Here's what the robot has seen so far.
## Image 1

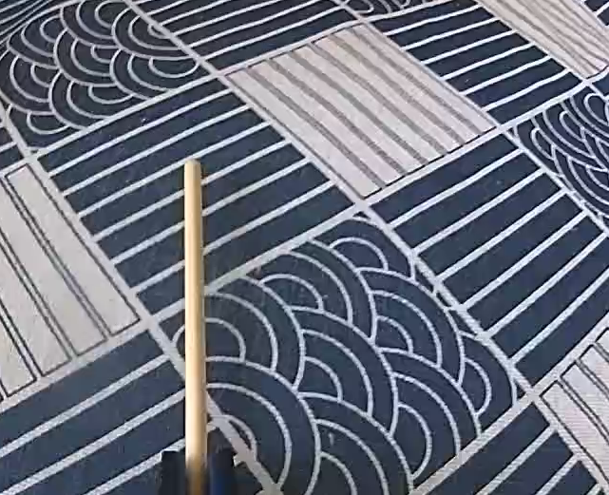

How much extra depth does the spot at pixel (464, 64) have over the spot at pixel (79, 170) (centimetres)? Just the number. 5.8
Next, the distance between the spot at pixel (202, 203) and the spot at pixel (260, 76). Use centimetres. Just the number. 6.5
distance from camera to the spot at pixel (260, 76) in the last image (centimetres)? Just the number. 20.9
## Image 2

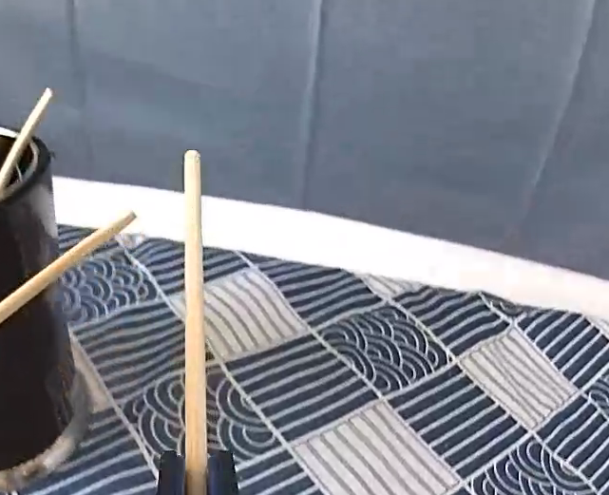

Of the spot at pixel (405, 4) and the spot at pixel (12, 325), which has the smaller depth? spot at pixel (12, 325)
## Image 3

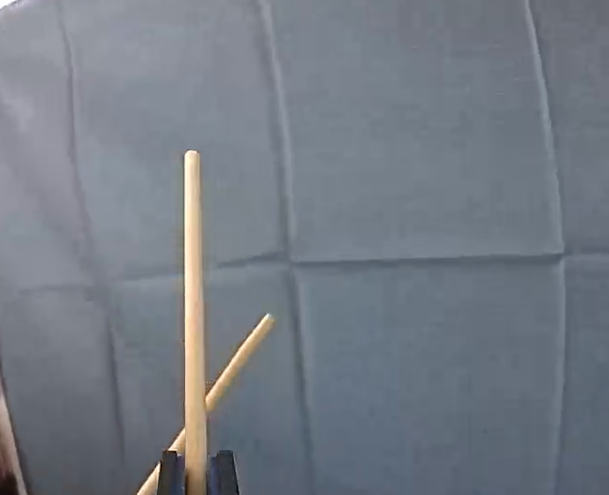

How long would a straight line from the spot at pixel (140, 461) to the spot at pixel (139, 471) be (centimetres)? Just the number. 1.3
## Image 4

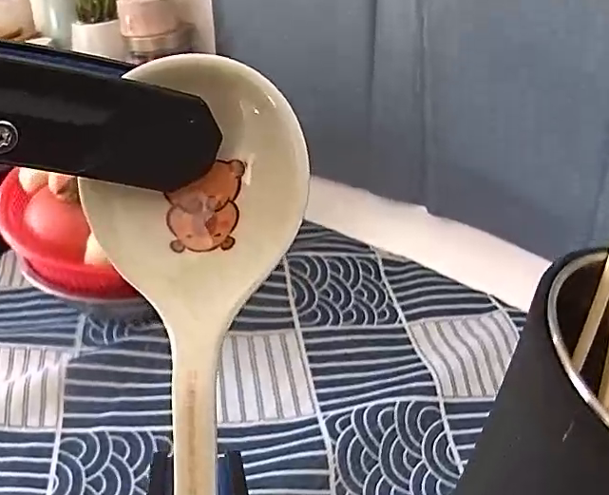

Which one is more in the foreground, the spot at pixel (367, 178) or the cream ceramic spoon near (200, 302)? cream ceramic spoon near (200, 302)
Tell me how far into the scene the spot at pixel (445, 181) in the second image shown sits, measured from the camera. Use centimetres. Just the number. 49.0
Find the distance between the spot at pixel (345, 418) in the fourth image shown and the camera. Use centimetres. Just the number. 31.3
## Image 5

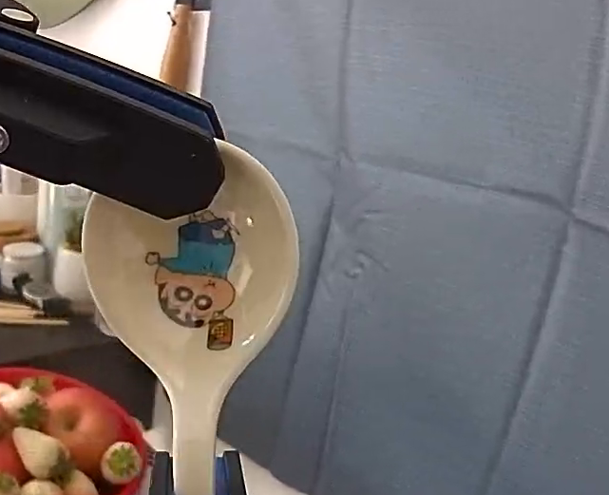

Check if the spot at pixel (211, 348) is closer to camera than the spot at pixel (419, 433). Yes
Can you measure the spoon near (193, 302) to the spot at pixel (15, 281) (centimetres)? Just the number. 61.5
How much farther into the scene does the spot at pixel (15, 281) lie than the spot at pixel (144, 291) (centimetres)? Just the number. 52.4
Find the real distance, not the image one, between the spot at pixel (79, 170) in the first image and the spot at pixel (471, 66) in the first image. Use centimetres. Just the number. 16.1
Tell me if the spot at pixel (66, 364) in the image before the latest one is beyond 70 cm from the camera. No
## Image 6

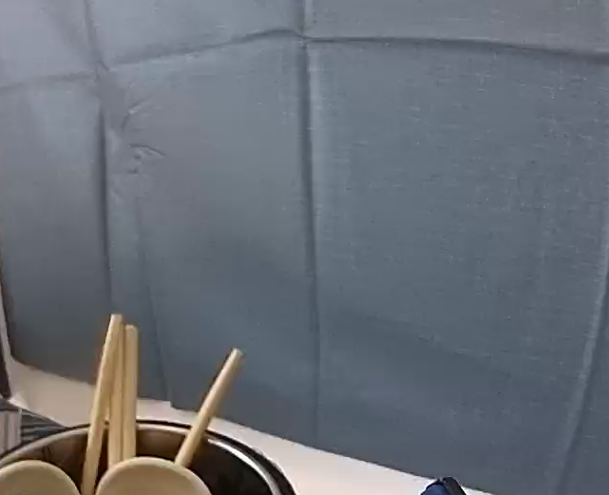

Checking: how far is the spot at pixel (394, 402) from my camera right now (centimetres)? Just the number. 41.3
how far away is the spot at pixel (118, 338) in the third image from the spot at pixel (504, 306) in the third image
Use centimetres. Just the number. 34.4
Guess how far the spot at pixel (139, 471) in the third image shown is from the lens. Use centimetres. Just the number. 53.2
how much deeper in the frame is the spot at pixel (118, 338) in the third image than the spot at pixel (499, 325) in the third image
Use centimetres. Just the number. 12.2
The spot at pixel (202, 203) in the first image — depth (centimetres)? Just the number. 17.1
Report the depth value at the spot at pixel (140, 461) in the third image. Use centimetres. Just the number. 53.0
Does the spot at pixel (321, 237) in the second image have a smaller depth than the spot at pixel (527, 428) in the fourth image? No
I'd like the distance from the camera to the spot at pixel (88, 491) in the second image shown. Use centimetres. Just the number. 26.8
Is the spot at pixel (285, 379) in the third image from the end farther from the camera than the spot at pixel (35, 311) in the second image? Yes
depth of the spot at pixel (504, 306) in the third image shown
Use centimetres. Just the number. 40.1
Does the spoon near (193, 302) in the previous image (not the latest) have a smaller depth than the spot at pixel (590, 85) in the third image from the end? Yes
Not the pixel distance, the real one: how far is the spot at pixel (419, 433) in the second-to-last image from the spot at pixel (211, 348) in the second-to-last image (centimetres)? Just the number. 35.6
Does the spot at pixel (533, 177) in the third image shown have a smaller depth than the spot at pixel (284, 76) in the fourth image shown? Yes
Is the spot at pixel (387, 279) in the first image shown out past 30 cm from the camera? No
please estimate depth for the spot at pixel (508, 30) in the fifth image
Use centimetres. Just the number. 37.0
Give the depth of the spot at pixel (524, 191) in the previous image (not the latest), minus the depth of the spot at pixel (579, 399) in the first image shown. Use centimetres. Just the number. 21.9
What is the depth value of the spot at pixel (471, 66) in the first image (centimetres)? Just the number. 23.2
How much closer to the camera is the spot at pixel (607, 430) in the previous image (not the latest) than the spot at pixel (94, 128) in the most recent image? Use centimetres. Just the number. 14.6
